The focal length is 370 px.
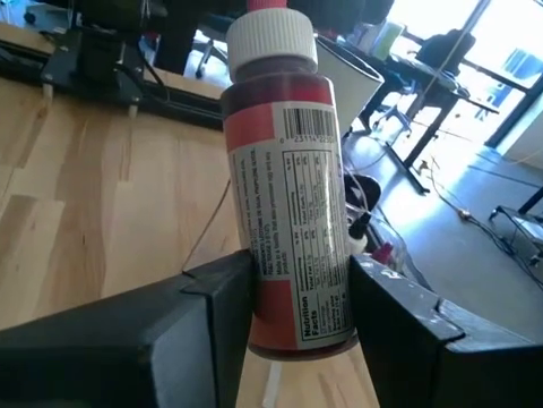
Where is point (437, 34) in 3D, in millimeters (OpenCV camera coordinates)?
(1182, -1206, 2610)

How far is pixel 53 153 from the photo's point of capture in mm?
399

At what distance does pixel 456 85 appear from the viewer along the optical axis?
254.3cm

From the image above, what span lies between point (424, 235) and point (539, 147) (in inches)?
125.74

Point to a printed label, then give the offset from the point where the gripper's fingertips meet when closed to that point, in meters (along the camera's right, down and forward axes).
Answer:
[281,186], offset (-0.008, -0.024, -0.012)

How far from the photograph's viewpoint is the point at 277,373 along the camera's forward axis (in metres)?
0.304

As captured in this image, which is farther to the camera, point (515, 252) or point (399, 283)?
point (515, 252)

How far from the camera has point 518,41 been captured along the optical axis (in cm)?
399.6

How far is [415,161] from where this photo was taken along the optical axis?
3370mm

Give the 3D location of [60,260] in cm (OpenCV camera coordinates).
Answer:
(-17.7, 4.7, 30.5)

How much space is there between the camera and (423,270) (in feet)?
6.961

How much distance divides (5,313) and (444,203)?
314.9 centimetres

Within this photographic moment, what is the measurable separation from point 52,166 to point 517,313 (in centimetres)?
253.8

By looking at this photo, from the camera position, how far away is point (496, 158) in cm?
467.9

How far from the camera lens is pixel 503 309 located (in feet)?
6.996

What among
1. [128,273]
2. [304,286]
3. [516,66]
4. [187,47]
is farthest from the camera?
[516,66]

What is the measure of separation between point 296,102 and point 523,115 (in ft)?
17.929

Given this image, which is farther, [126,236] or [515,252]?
[515,252]
